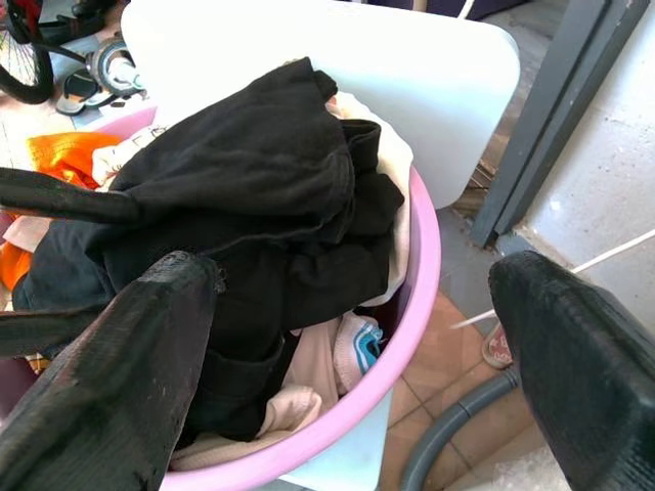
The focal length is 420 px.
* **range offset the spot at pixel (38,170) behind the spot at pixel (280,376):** 2.7 in
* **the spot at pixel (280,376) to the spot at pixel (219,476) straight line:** 2.3 in
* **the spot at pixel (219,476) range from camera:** 8.1 in
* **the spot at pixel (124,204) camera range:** 7.7 in
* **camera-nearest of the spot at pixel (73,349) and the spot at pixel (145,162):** the spot at pixel (73,349)
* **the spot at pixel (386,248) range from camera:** 10.8 in
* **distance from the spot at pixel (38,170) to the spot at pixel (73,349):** 12.4 in
